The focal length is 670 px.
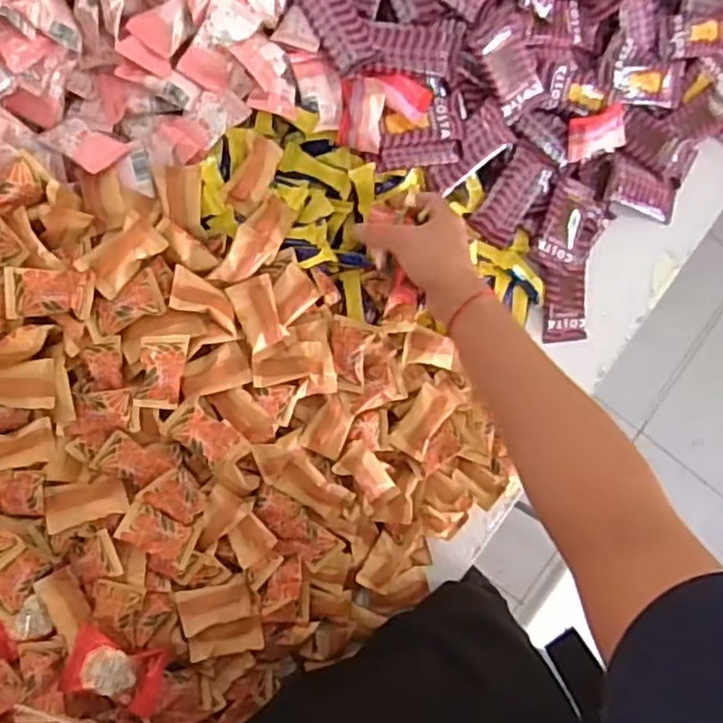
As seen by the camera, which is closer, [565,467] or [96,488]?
[565,467]

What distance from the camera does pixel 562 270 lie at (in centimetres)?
67.1

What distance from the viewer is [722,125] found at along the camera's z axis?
2.444ft

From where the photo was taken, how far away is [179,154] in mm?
548

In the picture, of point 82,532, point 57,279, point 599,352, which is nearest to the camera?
point 57,279

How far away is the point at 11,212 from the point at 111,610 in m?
0.331

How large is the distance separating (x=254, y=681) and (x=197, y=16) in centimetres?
58.0

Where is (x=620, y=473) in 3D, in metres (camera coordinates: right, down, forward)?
(0.162, 0.071, 0.435)

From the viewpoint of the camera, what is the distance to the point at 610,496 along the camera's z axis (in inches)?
17.18

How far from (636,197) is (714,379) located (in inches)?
44.59

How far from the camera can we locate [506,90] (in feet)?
2.047

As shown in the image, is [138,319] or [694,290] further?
[694,290]

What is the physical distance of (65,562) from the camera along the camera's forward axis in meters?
0.562

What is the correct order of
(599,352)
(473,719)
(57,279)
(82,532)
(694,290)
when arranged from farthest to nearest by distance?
(694,290) > (599,352) > (82,532) > (57,279) > (473,719)

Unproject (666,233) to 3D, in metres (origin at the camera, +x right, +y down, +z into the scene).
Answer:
(0.320, -0.135, 0.743)

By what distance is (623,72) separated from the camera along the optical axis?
0.692 meters

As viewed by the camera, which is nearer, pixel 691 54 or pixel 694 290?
pixel 691 54

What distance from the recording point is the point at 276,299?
560mm

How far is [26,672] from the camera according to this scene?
536 millimetres

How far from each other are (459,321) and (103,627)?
0.387m

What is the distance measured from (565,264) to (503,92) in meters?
0.170

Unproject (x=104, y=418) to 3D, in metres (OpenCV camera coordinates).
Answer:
(-0.205, 0.045, 0.523)

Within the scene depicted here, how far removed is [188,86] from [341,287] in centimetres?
21.4
